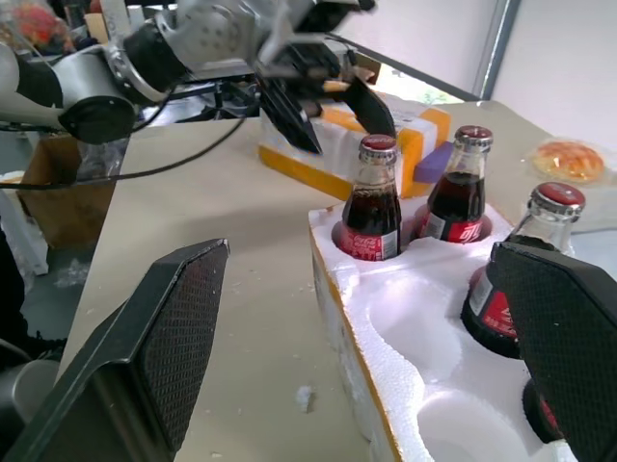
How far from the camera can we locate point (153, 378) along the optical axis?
6.1 cm

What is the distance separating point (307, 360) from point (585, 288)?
0.29 meters

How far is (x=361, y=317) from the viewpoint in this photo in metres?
0.25

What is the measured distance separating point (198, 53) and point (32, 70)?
0.452ft

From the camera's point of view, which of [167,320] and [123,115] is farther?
[123,115]

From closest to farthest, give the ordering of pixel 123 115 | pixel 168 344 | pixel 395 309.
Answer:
pixel 168 344 → pixel 395 309 → pixel 123 115

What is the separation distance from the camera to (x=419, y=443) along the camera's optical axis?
0.19 m

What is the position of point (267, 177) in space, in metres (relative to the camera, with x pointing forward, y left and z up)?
(0.595, 0.057, 0.083)

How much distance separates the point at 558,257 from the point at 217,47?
32.5cm

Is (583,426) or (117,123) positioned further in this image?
(117,123)

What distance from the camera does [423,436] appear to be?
206 mm

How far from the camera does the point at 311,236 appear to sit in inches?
12.76

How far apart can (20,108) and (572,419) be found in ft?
1.33

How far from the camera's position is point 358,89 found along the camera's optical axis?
0.35m

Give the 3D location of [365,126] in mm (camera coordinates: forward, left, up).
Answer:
(375, -60, 103)

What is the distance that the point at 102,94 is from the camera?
0.35 metres

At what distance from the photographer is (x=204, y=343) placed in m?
0.08

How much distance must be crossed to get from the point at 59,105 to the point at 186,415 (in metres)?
0.36

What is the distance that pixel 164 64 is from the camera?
0.34m

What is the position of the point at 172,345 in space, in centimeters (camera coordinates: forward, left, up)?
(6.7, 2.3, -2.0)

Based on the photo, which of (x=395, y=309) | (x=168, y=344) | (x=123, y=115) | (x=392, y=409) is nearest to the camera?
(x=168, y=344)

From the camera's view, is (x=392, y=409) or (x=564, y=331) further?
(x=392, y=409)

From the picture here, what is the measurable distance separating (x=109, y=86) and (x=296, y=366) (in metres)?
0.31
